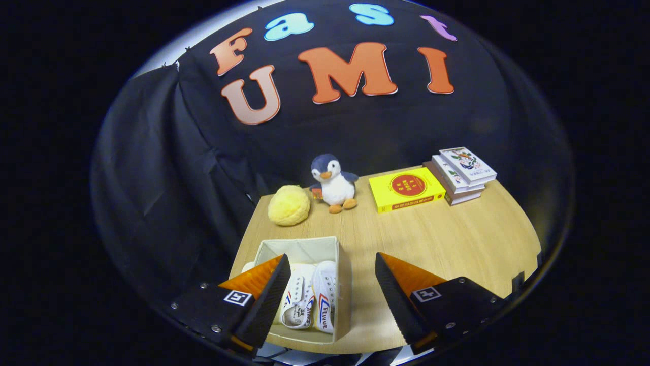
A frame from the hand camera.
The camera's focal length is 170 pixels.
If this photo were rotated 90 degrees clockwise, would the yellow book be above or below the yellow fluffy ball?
below
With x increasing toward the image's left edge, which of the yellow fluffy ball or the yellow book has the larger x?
the yellow fluffy ball
